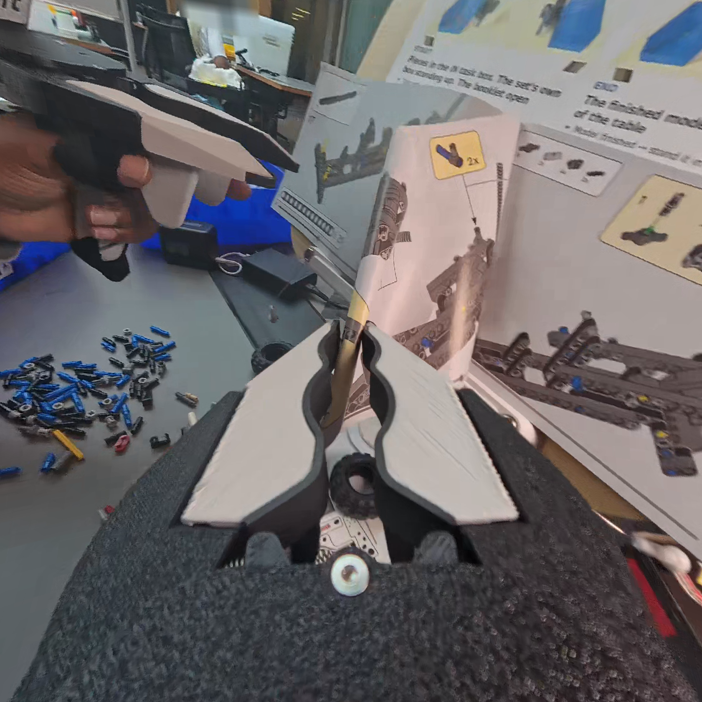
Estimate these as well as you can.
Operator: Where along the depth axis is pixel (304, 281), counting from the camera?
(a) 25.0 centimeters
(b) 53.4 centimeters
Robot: b
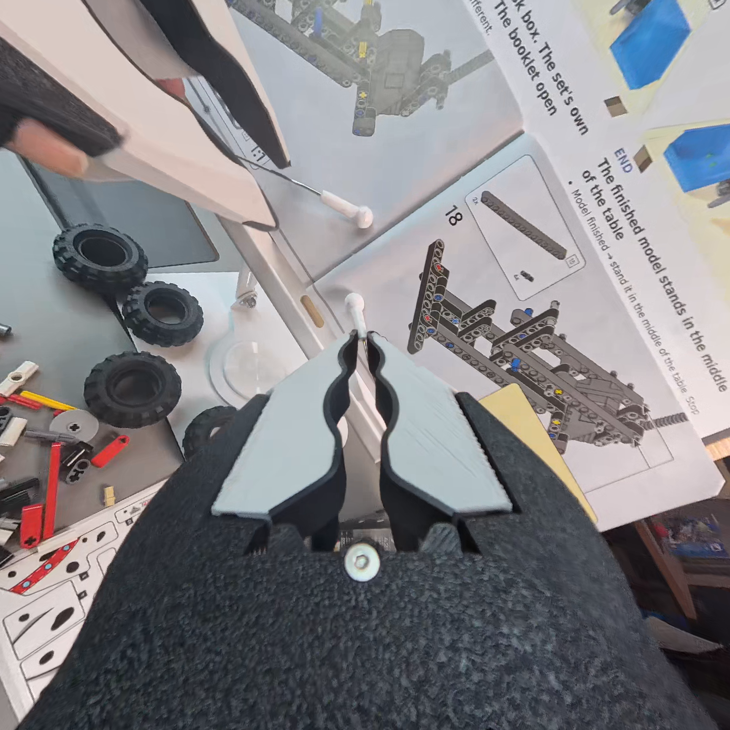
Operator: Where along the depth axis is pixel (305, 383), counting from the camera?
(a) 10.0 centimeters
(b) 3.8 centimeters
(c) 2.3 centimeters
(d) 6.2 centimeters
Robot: a
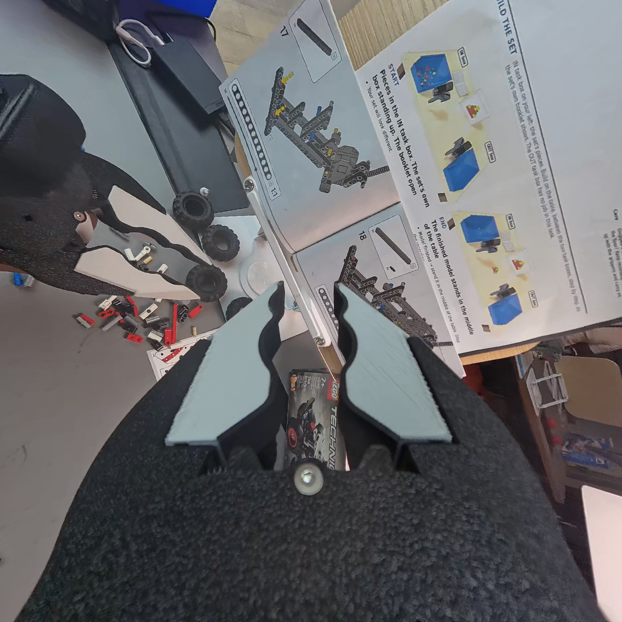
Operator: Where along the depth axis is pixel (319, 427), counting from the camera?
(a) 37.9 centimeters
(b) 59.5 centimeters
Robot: a
